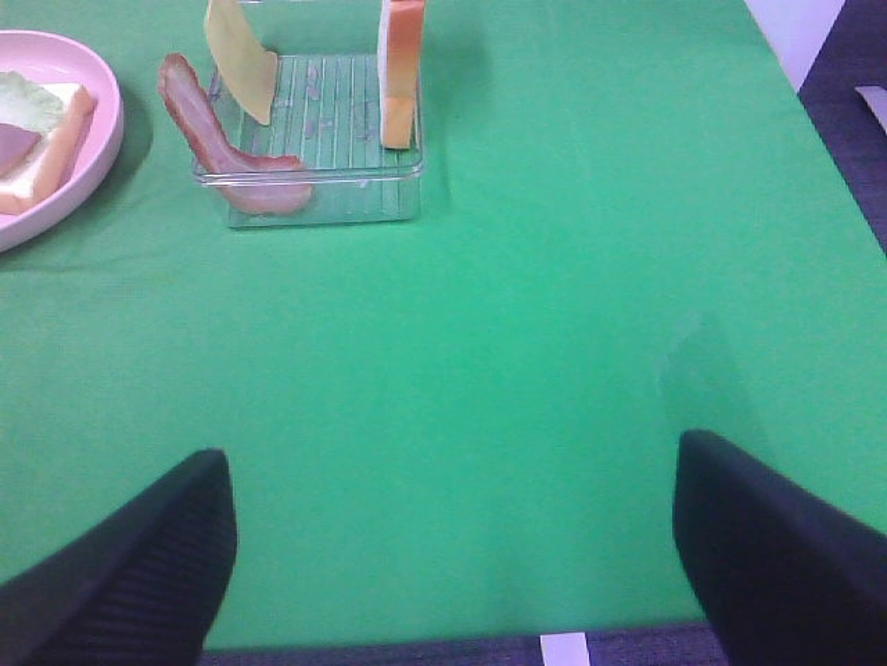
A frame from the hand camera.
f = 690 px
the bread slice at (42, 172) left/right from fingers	left: 24 centimeters
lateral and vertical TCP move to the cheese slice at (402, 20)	left: 2 centimeters, up: 8 centimeters
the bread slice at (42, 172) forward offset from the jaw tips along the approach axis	34 centimeters
